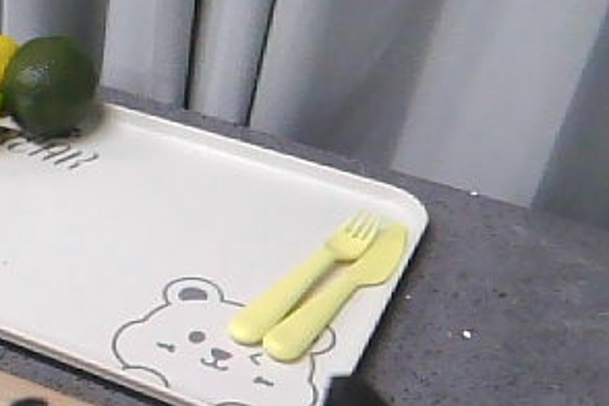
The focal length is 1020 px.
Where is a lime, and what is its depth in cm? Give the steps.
Pixel: (48, 85)
Endpoints: (15, 119), (84, 50)
Size in the image = √((84 − 15)² + (119 − 50)²) = 98 px
Real size ≈ 7.0 cm
Depth = focal length × real size ÷ size in the image = 1020 × 7.0 ÷ 98 = 72.9 cm
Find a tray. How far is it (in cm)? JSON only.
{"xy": [108, 249], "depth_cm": 62.3}
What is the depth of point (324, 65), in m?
0.762
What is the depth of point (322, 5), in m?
0.727
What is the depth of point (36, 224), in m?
0.641
